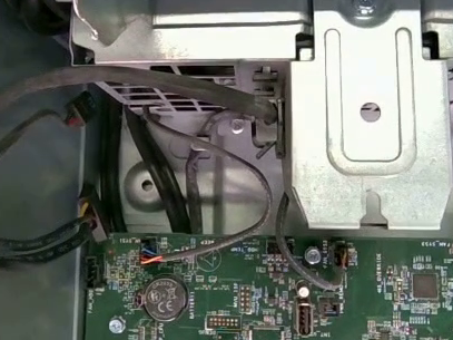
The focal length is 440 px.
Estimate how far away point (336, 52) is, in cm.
13.9
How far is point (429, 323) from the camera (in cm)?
20.4
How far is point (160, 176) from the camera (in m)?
0.230
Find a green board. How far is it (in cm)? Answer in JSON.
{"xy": [422, 324], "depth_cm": 20.4}
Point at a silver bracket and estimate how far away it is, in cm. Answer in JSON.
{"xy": [367, 103], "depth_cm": 13.6}
